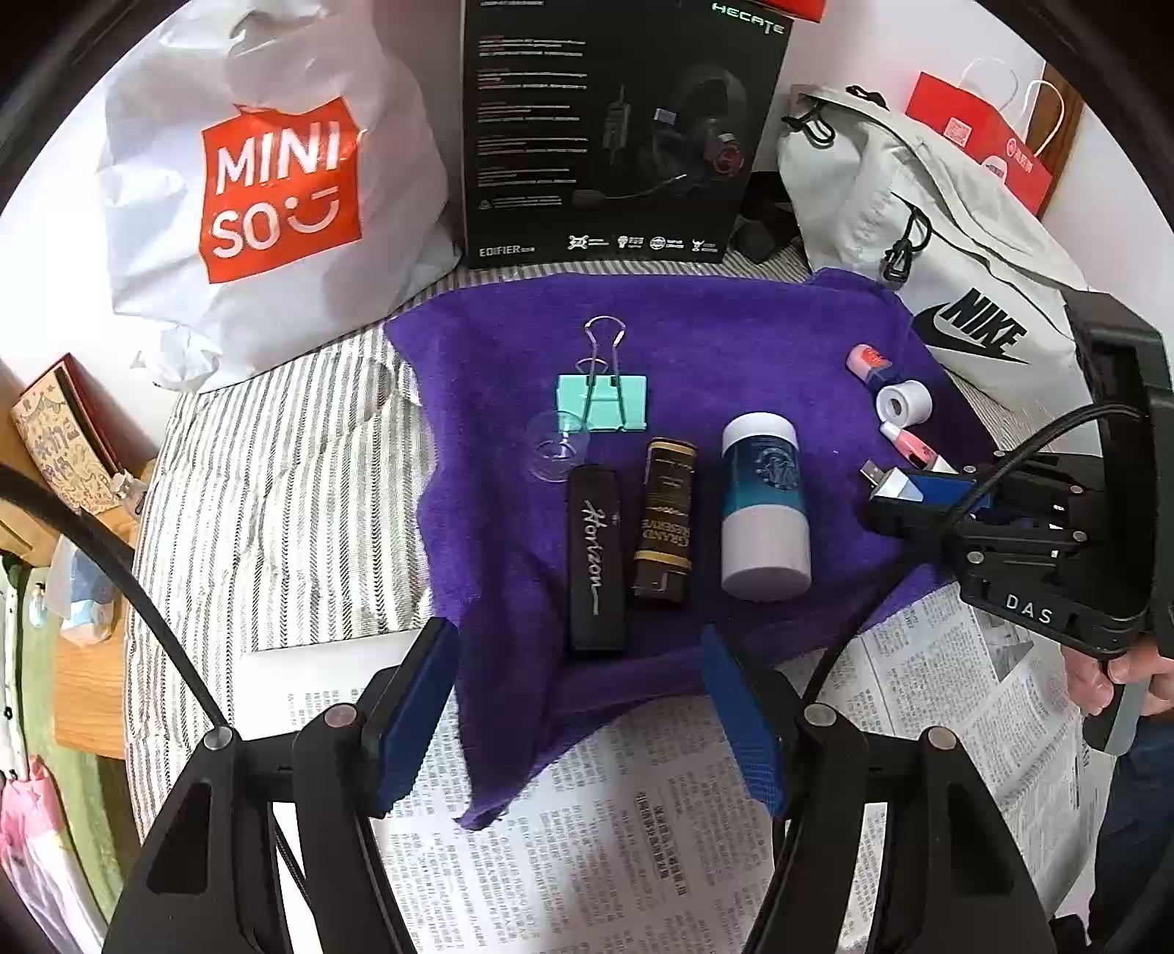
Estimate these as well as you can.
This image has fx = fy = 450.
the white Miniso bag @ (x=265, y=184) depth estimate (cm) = 12
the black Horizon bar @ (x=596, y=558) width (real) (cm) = 2
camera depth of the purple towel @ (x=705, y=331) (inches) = 10
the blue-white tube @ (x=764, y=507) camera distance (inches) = 6
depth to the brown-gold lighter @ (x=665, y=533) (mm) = 175
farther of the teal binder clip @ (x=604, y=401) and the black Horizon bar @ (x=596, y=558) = teal binder clip
